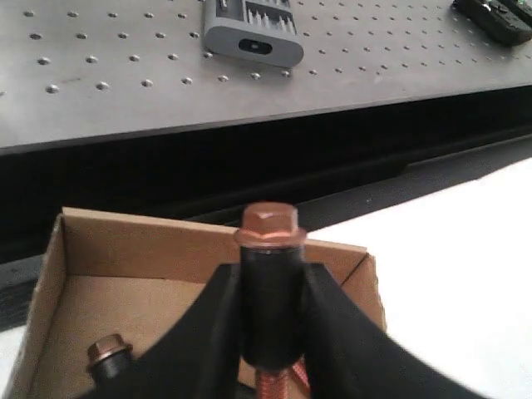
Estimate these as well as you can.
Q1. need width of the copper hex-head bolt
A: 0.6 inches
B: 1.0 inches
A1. A: 0.6 inches

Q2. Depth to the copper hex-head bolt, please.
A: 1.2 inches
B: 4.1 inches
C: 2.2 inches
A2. B: 4.1 inches

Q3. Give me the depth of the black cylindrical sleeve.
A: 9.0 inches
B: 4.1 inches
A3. B: 4.1 inches

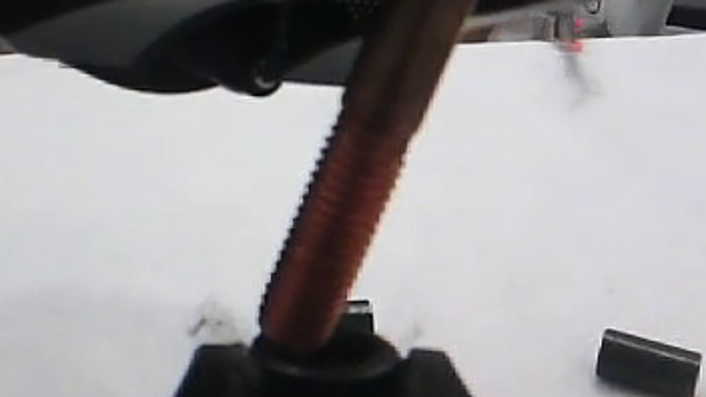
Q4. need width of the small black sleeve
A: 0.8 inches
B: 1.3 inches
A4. A: 0.8 inches

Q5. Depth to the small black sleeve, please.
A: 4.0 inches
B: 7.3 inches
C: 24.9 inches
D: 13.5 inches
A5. D: 13.5 inches

